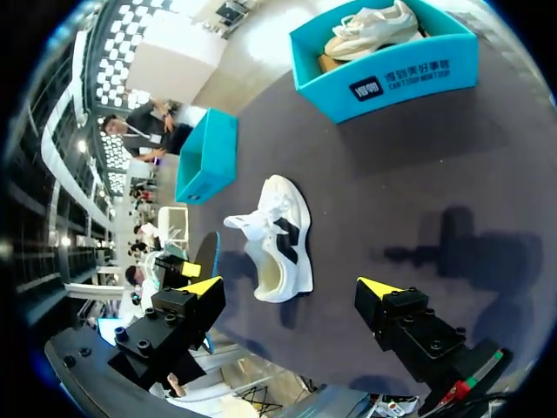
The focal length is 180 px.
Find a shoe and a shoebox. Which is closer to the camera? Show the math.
Shoe: pixel (275, 230), depth: about 36.4 cm
Shoebox: pixel (352, 99), depth: about 28.8 cm
Comparison: 28.8 < 36.4
Answer: shoebox
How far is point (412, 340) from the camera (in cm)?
4.2
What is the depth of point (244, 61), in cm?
266.4
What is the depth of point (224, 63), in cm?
357.9
